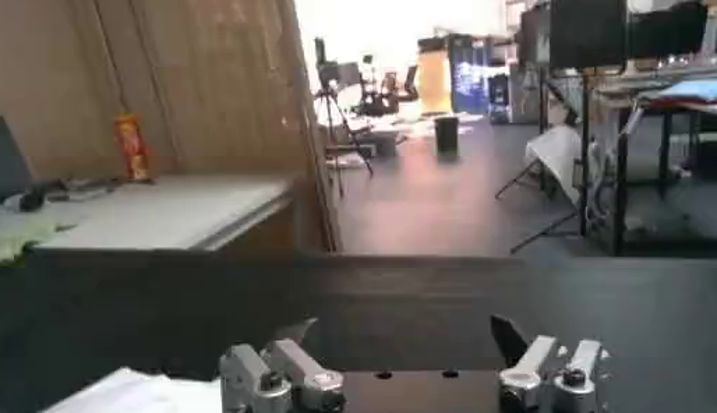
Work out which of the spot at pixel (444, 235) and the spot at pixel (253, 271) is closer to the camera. the spot at pixel (253, 271)
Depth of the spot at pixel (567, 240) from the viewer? 102.1 in
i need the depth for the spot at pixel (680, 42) 141.1 in
